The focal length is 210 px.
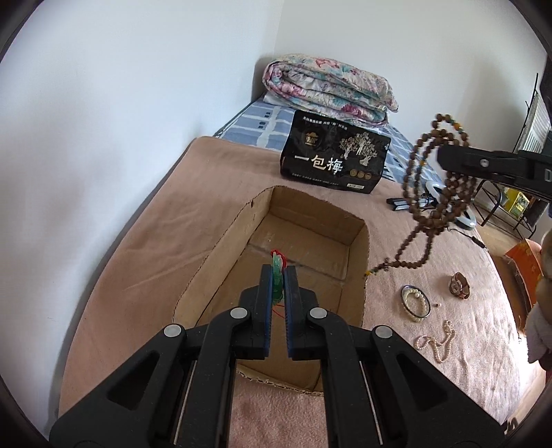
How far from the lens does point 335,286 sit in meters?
0.281

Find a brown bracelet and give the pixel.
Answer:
(461, 284)

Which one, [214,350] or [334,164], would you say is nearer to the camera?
[214,350]

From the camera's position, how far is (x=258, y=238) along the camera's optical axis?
0.317 metres

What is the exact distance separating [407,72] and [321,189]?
1470 mm

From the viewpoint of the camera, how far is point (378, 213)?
44.3 centimetres

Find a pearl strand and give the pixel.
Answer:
(434, 343)

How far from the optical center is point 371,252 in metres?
0.351

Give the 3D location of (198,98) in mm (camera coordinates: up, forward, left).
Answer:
(296, 447, 196)

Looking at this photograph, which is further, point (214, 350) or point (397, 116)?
point (397, 116)

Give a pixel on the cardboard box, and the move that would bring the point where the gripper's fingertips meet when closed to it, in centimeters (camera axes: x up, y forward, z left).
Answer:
(304, 261), offset (-3.1, 17.3, -3.9)

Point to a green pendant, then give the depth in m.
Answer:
[276,272], 0.116 m

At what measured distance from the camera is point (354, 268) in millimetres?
278

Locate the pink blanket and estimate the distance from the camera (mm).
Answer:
(396, 316), 260 mm

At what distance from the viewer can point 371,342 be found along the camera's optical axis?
0.062 metres

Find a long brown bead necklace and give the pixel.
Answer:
[420,206]

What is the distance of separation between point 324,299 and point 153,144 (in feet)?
1.267

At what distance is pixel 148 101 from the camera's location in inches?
10.63

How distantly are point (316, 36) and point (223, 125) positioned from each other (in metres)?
1.068

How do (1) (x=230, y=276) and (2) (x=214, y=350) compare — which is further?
(1) (x=230, y=276)

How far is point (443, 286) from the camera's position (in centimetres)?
31.2

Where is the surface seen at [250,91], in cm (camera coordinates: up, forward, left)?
(62.3, 91.8, 13.0)

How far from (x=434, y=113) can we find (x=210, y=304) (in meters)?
1.939
